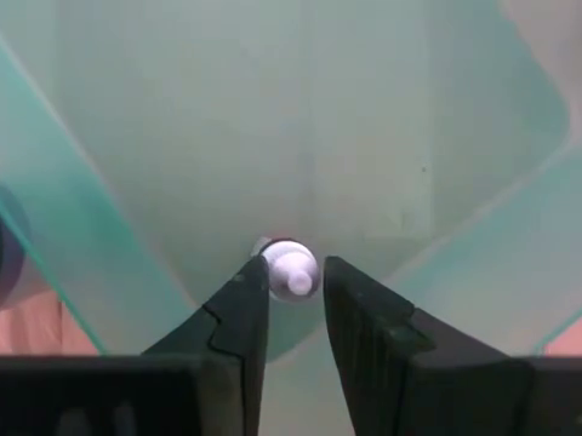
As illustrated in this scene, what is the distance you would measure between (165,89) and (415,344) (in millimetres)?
123

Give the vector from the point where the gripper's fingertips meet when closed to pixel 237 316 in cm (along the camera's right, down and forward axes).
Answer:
(-1.1, 0.0, -3.9)

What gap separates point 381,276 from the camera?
155mm

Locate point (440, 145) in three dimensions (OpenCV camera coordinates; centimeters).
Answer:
(5.9, -2.9, 16.0)

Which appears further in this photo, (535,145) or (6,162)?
(535,145)

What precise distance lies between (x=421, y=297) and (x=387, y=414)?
94 mm

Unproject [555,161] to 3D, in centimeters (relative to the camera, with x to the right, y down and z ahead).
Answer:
(10.8, -2.3, 16.9)

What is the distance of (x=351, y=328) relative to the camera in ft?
0.285

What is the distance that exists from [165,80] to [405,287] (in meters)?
0.121

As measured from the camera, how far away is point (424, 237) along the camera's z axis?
158 millimetres

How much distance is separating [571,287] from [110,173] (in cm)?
18.9

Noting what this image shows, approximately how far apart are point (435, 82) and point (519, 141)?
0.042 meters

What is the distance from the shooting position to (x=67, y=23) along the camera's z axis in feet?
0.445

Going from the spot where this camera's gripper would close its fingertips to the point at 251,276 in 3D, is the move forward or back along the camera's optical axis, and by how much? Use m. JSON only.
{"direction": "back", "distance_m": 0.020}

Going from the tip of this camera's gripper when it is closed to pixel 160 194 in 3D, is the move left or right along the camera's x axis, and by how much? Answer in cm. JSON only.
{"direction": "left", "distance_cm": 4.9}

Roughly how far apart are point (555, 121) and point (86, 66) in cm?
18.6

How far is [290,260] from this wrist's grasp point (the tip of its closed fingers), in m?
0.007

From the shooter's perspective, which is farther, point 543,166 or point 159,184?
point 543,166

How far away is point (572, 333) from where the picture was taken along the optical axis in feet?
0.556

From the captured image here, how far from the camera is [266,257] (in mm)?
111

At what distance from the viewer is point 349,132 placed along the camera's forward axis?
0.153 meters

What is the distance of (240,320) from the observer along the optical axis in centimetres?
6.9

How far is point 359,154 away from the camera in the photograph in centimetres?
15.4

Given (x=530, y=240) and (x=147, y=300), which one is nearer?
(x=147, y=300)

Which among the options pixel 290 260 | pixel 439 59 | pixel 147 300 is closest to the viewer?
pixel 290 260

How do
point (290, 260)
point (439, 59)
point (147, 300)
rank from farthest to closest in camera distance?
point (439, 59) → point (147, 300) → point (290, 260)

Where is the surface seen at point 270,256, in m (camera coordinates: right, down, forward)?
(-0.006, 0.011, 0.116)
